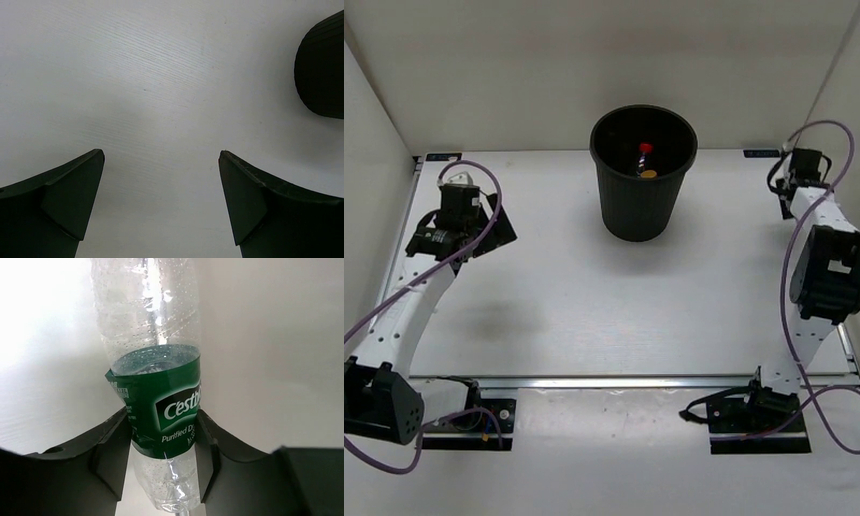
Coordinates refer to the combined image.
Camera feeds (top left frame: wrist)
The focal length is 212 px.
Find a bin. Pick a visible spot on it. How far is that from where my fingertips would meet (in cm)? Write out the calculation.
Where the fingertips would meet: pixel (160, 154), depth ≈ 14.9 cm
Bin: pixel (322, 69), depth ≈ 33.2 cm
Ahead = object depth - fingertip depth = 33.2 - 14.9 = 18.3 cm
Right of the fingertips ≈ 25.2 cm
Down from the fingertips ≈ -11.4 cm
Distance = √(ahead² + right² + down²) = √(18.3² + 25.2² + (-11.4)²) = 33.2 cm
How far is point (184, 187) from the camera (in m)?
0.354
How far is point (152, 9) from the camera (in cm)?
30.9
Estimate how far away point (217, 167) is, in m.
0.365
